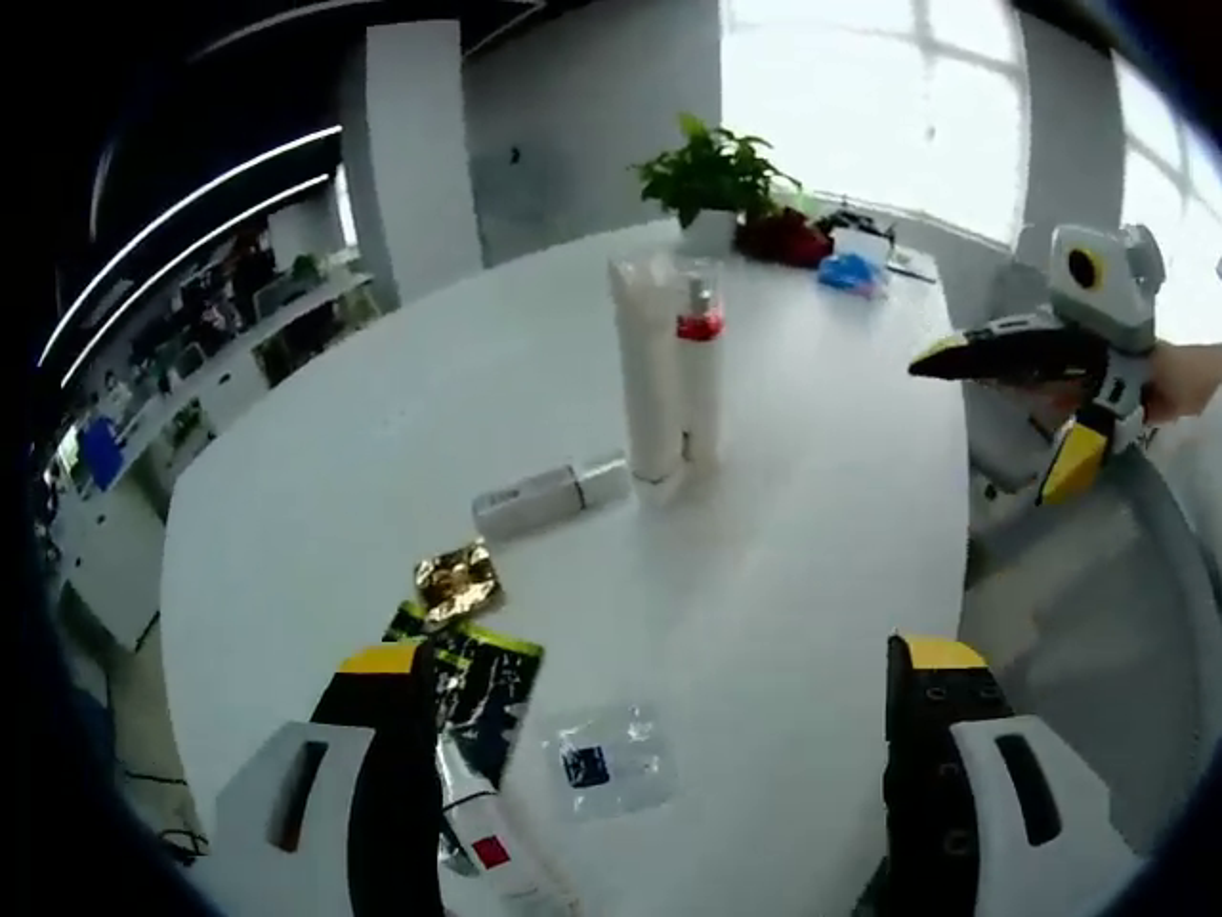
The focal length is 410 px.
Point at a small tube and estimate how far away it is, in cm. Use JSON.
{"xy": [548, 497], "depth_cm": 28.8}
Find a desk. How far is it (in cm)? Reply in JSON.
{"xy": [802, 556], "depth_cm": 26.6}
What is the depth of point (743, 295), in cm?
67.1
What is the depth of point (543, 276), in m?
0.857
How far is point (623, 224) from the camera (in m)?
2.309
